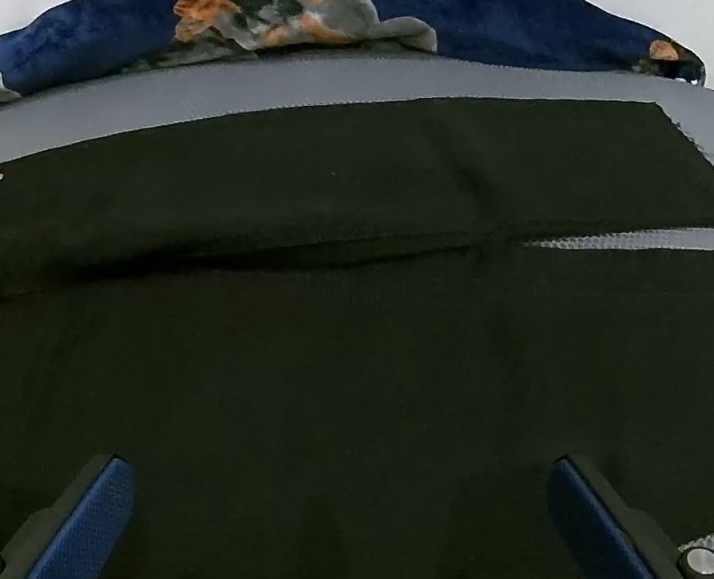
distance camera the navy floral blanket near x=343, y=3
0.45 m.
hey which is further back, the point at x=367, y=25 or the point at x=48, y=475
The point at x=367, y=25.
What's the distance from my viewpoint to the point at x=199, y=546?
0.19 m.
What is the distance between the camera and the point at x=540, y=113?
0.41 m.
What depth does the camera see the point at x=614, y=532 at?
0.08 m.
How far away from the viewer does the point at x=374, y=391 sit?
0.24 m.
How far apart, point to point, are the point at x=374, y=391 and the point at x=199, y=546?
0.11 m.
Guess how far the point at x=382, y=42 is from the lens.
0.50 m.
